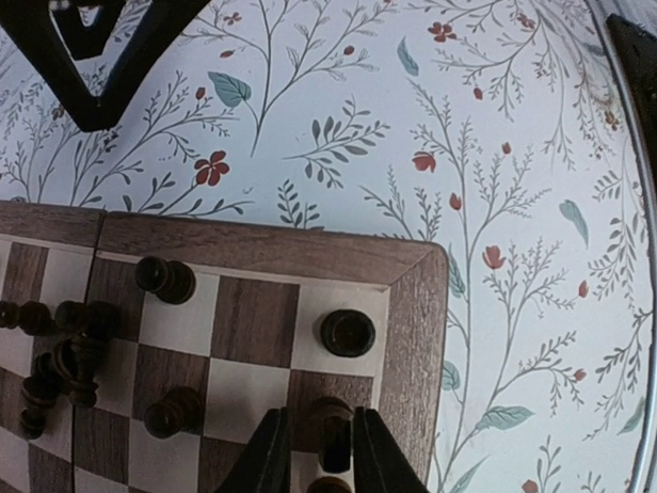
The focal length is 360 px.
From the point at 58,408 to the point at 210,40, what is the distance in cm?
21.4

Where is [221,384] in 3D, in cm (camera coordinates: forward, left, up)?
(12.1, 3.8, -5.0)

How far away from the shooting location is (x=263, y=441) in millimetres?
75

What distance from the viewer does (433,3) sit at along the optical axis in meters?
0.201

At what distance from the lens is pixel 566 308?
15.4 centimetres

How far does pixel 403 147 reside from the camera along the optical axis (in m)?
0.172

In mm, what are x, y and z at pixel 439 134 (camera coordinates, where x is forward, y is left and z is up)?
(175, -57, 57)

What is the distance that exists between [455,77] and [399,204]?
8.9cm

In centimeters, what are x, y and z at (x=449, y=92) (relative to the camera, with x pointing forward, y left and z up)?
(18.2, -6.7, 8.5)

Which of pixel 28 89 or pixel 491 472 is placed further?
pixel 28 89

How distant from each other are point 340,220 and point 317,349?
0.062m

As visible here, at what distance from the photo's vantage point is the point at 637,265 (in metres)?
0.160

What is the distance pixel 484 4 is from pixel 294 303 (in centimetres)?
24.0

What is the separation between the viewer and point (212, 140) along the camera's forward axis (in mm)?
172

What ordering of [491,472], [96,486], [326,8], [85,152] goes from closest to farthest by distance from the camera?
1. [96,486]
2. [491,472]
3. [85,152]
4. [326,8]

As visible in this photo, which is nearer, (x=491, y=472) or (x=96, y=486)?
(x=96, y=486)

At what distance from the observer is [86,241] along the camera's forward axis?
0.433ft

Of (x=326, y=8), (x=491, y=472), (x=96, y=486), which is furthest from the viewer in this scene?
(x=326, y=8)

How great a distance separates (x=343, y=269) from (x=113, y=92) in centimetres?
10.5

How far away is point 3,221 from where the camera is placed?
0.134 meters

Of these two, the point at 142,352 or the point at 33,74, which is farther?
the point at 33,74

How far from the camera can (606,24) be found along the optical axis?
209mm

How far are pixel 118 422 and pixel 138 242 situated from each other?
0.239ft
